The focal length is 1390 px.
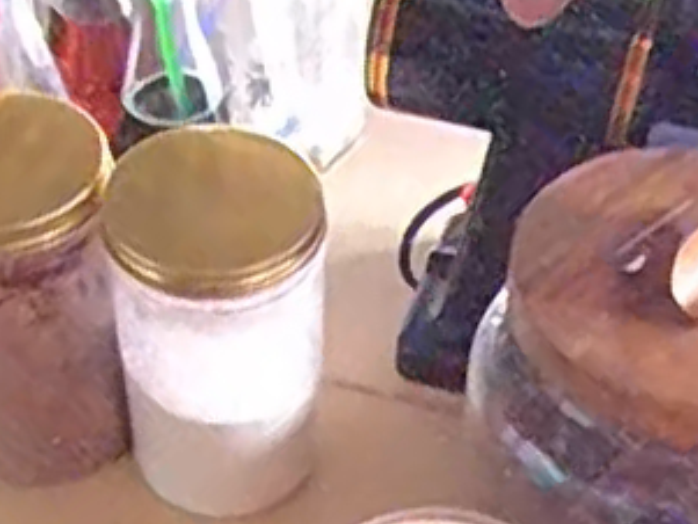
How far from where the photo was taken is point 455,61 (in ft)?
2.073

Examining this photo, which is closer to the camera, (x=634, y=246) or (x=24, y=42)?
(x=634, y=246)

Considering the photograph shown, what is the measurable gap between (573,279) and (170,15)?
0.871 feet

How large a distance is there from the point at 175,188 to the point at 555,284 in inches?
7.25

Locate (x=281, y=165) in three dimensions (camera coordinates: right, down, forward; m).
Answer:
(-0.028, -0.040, 0.588)

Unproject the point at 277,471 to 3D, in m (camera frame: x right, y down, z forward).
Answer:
(-0.033, 0.098, 0.647)

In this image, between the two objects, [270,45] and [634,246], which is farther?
[270,45]

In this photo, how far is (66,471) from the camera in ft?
2.162

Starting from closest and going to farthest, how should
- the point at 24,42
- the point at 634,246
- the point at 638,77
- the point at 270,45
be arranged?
the point at 634,246 < the point at 638,77 < the point at 24,42 < the point at 270,45

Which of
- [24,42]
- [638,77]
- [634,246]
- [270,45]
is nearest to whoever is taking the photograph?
[634,246]

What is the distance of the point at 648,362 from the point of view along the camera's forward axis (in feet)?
1.495

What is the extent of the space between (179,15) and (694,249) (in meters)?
0.295

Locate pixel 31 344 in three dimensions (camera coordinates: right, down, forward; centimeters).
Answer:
(-13.7, 3.6, 60.9)

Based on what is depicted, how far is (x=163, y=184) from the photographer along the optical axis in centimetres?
58.5

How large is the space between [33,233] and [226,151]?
3.34 inches

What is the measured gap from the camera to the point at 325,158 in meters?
0.843

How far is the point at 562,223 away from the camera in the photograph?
19.24 inches

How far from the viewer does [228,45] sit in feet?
2.425

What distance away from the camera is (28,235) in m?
0.575

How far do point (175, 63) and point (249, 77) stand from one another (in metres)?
0.083

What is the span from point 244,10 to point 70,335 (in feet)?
0.692

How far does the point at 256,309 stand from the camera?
22.28 inches
